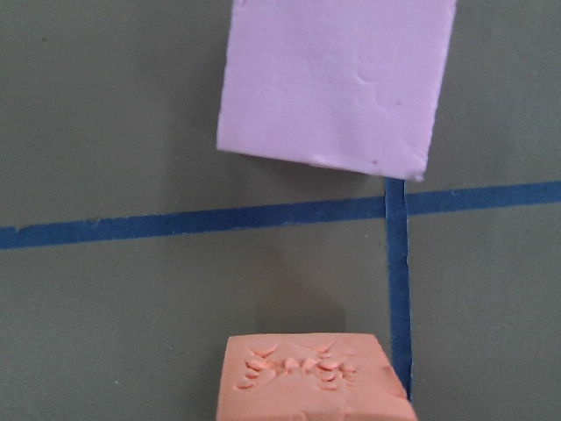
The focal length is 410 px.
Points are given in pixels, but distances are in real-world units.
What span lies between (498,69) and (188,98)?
133mm

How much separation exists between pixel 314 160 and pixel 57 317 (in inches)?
5.59

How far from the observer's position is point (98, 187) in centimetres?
17.6

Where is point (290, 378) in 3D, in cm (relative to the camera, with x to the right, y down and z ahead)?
(0.3, 5.4, 13.1)

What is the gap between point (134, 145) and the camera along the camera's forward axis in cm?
17.4

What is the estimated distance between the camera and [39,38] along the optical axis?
16.6cm

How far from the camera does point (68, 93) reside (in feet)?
0.557

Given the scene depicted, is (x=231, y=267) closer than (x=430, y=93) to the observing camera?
No

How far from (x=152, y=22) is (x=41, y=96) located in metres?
0.056

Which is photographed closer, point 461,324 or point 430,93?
point 430,93

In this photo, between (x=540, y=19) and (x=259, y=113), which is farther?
(x=540, y=19)

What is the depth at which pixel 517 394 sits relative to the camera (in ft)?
0.642

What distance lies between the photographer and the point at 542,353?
7.62 inches

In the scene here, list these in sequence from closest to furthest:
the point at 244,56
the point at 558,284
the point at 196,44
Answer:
the point at 244,56
the point at 196,44
the point at 558,284

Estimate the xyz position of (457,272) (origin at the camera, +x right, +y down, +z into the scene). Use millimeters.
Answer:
(81, 28, 187)

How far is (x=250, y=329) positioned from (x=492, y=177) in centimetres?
12.9

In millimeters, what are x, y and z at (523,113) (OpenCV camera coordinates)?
(107, -43, 178)

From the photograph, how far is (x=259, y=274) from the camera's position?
0.601 ft

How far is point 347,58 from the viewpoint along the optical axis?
11.5 centimetres

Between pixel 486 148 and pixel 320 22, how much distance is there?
10.7 centimetres

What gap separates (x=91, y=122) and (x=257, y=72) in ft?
0.305

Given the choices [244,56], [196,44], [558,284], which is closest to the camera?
[244,56]

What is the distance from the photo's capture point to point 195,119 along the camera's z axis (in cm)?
17.3
